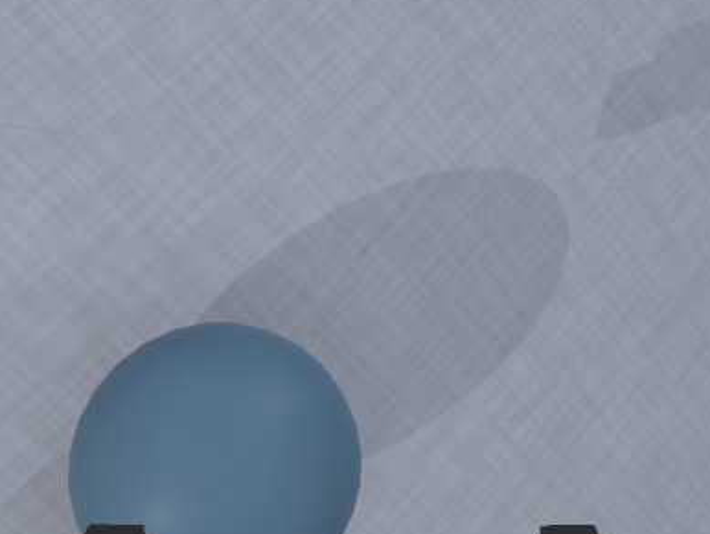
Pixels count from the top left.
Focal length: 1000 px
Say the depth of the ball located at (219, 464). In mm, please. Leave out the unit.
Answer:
213
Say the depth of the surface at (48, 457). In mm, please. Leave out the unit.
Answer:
266
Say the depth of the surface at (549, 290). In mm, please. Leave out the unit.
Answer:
318
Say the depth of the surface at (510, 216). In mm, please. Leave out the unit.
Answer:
312
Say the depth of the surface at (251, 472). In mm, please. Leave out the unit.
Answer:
214
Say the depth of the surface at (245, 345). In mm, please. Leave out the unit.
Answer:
232
